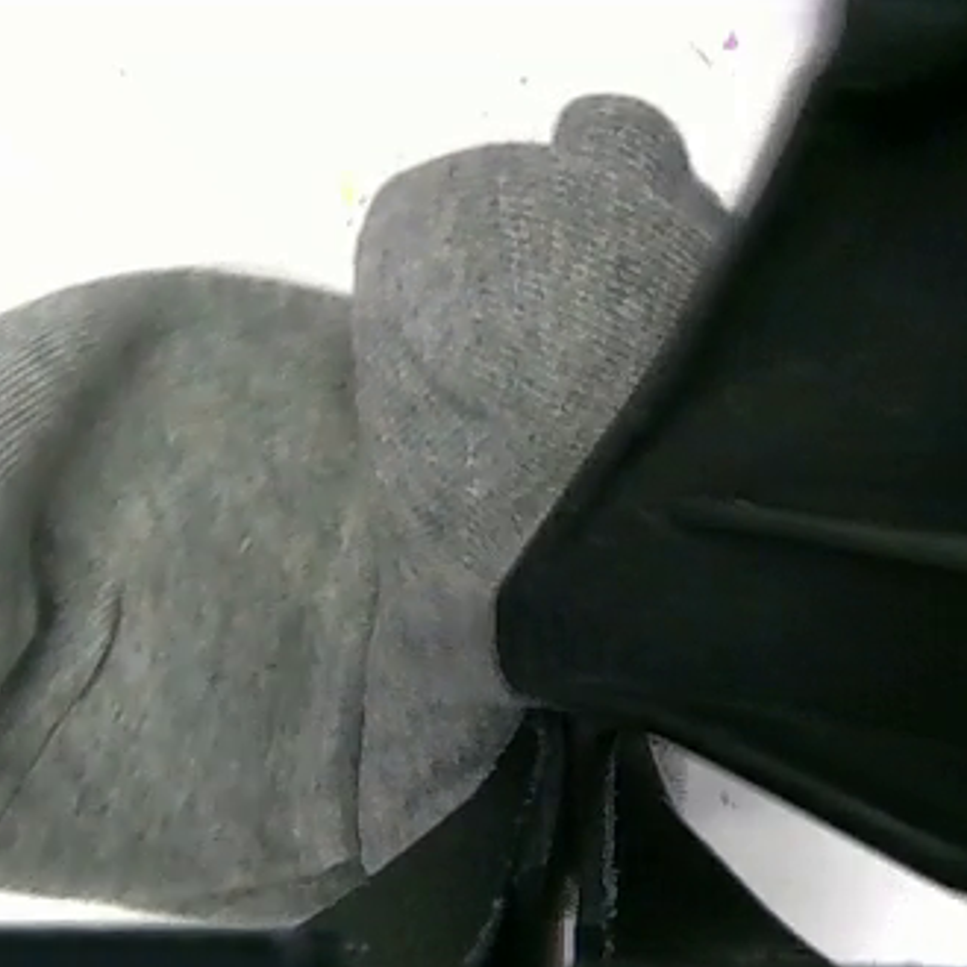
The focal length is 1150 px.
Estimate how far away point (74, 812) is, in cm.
14.7
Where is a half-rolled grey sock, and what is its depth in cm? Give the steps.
Position in the image: (101, 571)
Opposite edges: (85, 897), (113, 280)
Apparent size = sqrt((113 - 85)^2 + (897 - 280)^2) = 618 px
True size: about 8.0 cm
Depth = focal length * true size / apparent size = 1150 * 8.0 / 618 = 14.9 cm
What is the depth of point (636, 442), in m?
0.115
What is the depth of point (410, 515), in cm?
13.9
